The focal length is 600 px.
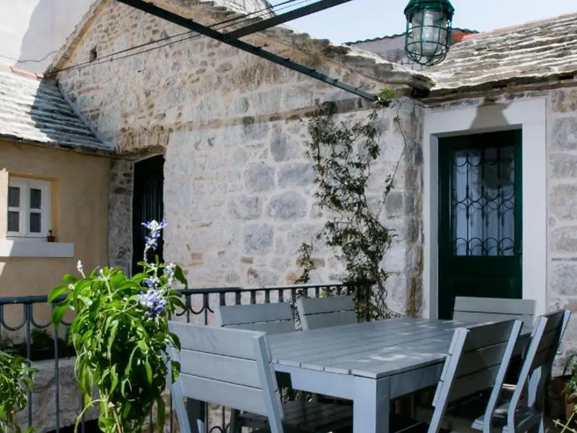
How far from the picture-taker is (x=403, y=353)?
268 centimetres

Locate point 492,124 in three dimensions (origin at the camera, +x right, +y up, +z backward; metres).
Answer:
(1.72, 0.76, -5.07)

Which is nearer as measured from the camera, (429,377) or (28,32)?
(429,377)

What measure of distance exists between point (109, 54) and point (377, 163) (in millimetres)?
4303

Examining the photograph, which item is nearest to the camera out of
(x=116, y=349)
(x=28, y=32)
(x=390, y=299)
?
(x=116, y=349)

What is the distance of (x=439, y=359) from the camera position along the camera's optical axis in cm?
254

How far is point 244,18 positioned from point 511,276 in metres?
3.22

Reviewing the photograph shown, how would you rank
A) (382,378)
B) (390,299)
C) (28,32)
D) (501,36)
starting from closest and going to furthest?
1. (382,378)
2. (390,299)
3. (501,36)
4. (28,32)

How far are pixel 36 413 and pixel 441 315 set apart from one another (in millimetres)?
3790

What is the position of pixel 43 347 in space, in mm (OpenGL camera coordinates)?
(-2604, -1419, -6446)

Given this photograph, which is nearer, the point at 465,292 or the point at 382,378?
the point at 382,378

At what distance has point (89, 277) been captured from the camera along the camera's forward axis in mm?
1239

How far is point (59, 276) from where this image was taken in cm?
711

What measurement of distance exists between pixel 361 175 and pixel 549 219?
163 cm

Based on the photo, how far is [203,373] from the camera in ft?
8.00

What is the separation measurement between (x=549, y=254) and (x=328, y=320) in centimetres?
202

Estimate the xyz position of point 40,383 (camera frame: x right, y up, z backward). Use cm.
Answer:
(-223, -153, -544)

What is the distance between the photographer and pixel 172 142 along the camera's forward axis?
706 cm

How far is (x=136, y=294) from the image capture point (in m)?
1.20

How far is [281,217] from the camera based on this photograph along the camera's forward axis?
19.6ft

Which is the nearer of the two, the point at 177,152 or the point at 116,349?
the point at 116,349

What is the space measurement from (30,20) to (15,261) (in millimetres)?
6703

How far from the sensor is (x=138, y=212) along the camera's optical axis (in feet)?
25.7
